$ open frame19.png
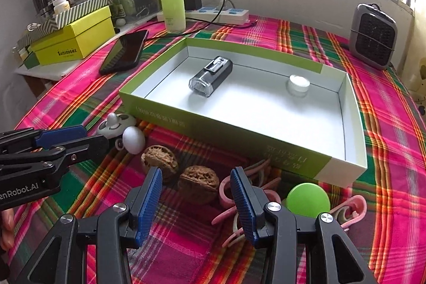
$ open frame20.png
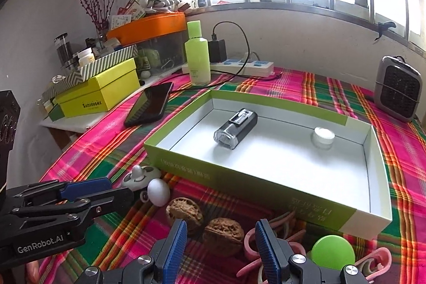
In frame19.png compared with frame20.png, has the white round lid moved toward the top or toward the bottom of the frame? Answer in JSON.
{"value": "toward the top"}
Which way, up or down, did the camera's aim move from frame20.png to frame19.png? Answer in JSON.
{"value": "down"}
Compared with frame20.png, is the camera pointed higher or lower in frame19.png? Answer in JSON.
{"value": "lower"}
